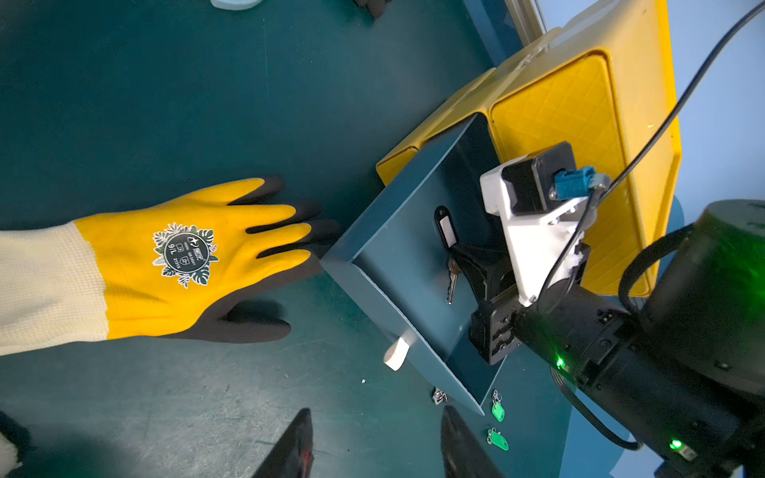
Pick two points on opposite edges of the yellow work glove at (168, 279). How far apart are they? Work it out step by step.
Real span ≈ 8.9 cm
Opposite edges: (164, 203), (171, 336)
Span in pixels = √((171 − 164)² + (336 − 203)²) = 133 px
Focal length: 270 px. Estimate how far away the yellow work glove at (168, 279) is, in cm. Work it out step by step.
Distance from the camera = focal length × real span / span in pixels = 270 × 8.9 / 133 = 18.1 cm
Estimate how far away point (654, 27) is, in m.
0.211
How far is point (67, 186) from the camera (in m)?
0.178
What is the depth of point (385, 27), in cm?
33.1
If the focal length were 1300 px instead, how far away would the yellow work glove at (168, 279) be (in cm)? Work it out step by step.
Distance from the camera = focal length × real span / span in pixels = 1300 × 8.9 / 133 = 87.0 cm
